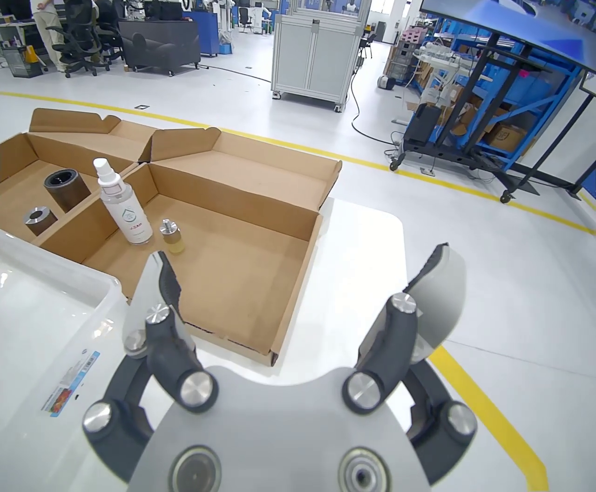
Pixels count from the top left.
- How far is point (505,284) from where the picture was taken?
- Depth: 115.1 cm.
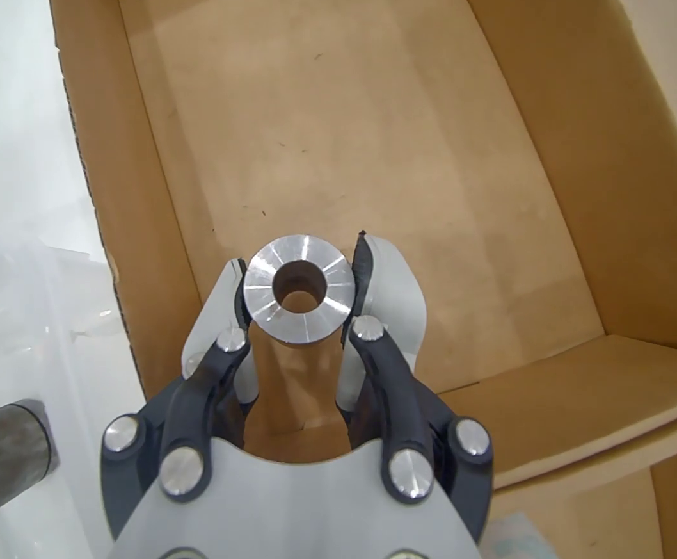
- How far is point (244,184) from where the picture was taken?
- Depth: 16.9 cm.
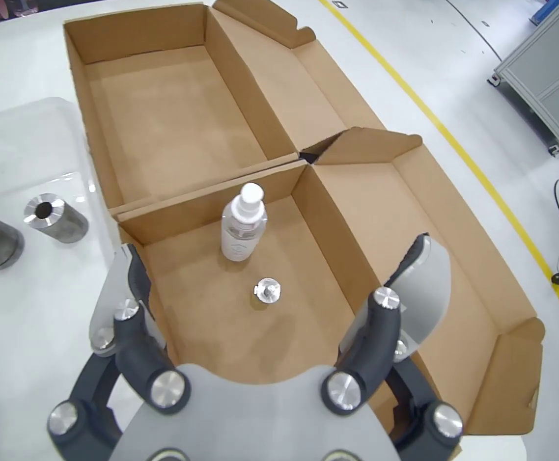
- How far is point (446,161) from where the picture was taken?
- Depth: 143.6 cm.
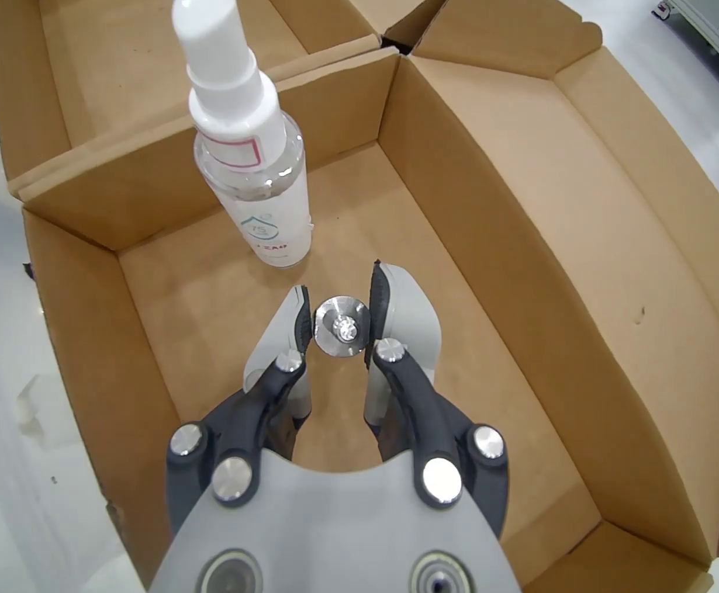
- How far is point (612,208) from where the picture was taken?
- Depth: 19.3 cm.
